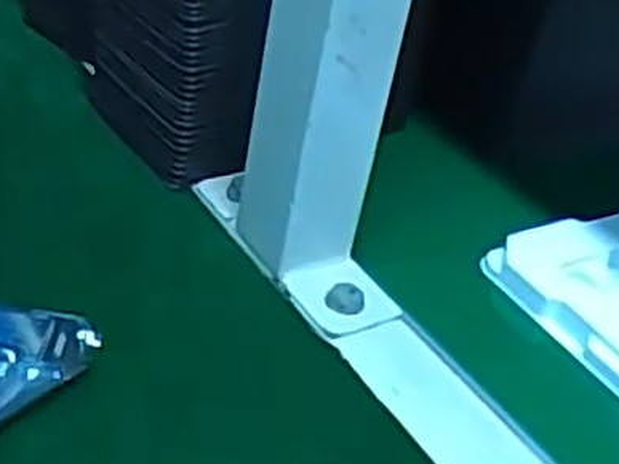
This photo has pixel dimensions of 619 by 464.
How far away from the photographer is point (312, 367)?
1.426 ft

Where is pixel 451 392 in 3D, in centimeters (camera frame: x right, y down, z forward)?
(5.6, 6.4, 44.3)

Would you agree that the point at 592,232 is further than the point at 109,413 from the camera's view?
Yes

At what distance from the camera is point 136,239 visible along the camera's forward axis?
48.7cm

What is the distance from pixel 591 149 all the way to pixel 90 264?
0.341 metres

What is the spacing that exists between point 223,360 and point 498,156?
0.862 ft

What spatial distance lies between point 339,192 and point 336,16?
90 millimetres

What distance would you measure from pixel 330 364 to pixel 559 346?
11.5cm

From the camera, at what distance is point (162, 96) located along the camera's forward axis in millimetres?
556

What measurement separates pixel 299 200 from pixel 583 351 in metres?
0.138

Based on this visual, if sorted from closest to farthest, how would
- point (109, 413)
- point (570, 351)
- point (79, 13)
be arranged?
point (109, 413) < point (570, 351) < point (79, 13)

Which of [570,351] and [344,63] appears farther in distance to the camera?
[570,351]

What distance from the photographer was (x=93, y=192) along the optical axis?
1.666 ft

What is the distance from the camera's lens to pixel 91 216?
494 millimetres

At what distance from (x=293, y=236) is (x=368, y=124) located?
60 millimetres

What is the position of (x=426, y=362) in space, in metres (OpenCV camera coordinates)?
(0.047, 0.054, 0.453)

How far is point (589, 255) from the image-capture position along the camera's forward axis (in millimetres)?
526

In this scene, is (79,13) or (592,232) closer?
(592,232)

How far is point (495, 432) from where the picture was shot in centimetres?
43.3

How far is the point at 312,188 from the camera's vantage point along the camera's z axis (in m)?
0.454

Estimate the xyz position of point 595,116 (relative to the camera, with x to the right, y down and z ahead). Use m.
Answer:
(0.170, -0.071, 0.646)

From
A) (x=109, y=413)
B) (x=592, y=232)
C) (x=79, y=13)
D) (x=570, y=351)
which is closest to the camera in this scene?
(x=109, y=413)

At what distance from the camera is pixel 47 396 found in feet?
1.256
